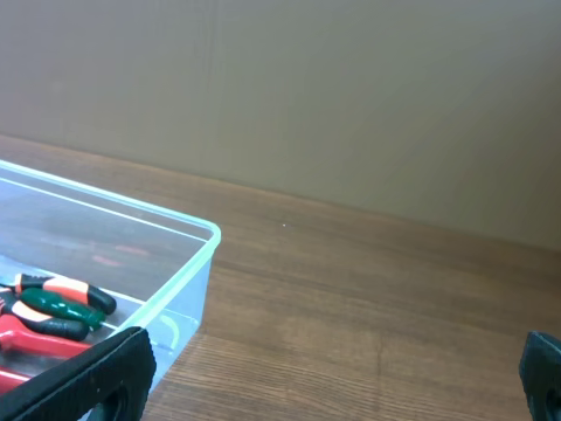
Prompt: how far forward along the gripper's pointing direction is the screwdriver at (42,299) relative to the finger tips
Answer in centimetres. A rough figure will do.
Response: 18 cm

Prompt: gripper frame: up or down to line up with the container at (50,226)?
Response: down

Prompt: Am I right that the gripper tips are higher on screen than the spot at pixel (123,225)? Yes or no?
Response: no

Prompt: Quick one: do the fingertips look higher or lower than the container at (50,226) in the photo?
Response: lower

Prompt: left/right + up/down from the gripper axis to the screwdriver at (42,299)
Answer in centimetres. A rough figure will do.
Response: left by 24 cm, then down by 13 cm

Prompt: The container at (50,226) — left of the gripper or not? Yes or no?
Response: yes

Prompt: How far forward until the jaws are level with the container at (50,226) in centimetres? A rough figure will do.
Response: 24 cm

